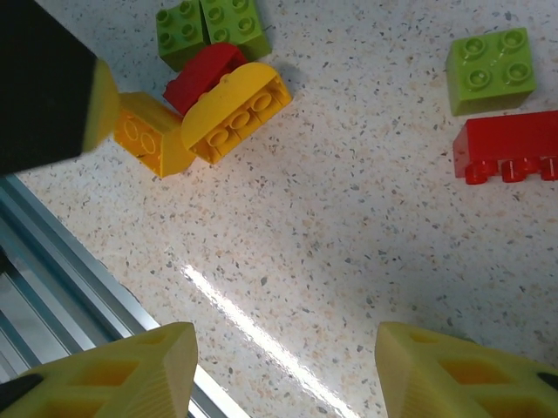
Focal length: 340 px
Taking the red block @ <514, 145> as the reference point, is the small green brick @ <183, 37> to the right or to the left in the picture?
left
Reply with right or left: which side of the green square lego @ <489, 67> is the small green brick @ <183, 37> on in the image?
left
With the red block @ <514, 145> as the fixed target, is the small green brick @ <183, 37> moved down or up in the image?
down
With the red block @ <514, 145> as the destination, does the small green brick @ <183, 37> travel closer to the camera or farther from the camera?
closer
The red block @ <514, 145> remains still. In the picture, must the green square lego @ <489, 67> travel down or up to get to it?
down
